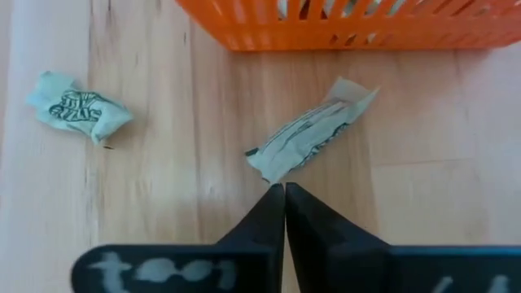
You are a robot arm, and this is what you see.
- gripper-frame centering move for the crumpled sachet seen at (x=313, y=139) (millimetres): 12 right and 20 up
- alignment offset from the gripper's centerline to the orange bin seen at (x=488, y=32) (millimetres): 74 right and 63 up
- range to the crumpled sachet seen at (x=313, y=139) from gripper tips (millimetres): 27
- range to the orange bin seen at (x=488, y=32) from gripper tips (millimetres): 98
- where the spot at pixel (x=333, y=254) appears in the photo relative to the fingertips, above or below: below
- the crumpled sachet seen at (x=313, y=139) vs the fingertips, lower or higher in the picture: higher
